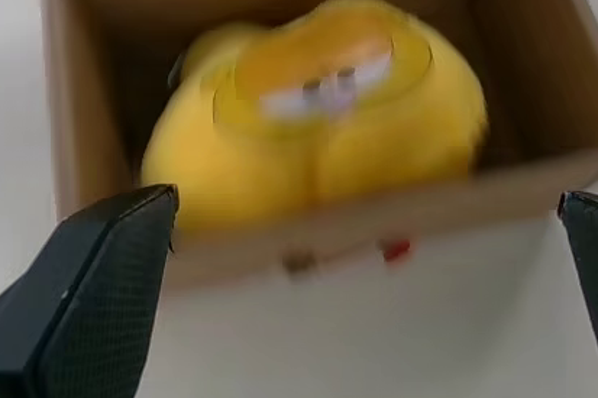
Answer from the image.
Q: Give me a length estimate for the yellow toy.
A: Around 4.1 in
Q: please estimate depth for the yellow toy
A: Around 6.6 in
